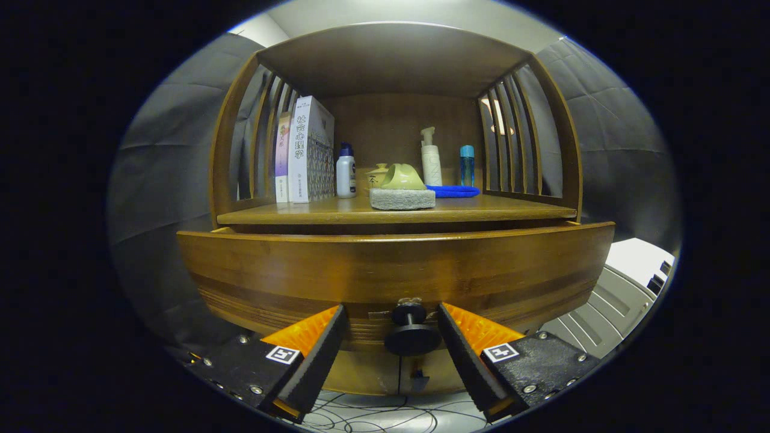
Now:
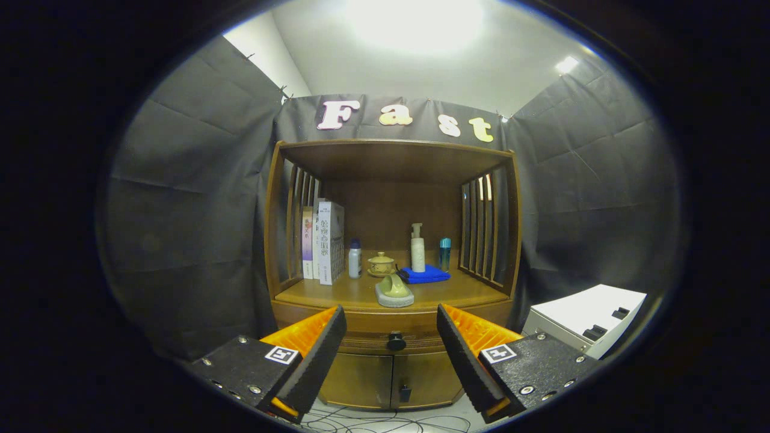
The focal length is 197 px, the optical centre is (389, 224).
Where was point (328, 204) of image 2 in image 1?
[308, 98]
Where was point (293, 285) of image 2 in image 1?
[260, 206]
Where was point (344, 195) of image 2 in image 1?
[336, 108]
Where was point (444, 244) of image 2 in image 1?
[465, 152]
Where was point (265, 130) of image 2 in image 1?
[255, 80]
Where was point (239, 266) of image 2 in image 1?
hidden
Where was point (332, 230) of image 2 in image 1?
[314, 130]
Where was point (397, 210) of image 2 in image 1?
[403, 122]
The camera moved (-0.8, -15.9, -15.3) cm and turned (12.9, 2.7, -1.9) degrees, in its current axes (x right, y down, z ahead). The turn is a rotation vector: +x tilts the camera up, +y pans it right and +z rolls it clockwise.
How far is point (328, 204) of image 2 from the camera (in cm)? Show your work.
Same point in image 1: (308, 98)
Lens distortion: too large to triangulate
Depth by eye ≈ 49.1 cm
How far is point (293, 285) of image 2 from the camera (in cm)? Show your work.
Same point in image 1: (260, 206)
Lens distortion: too large to triangulate
Depth by eye ≈ 44.8 cm
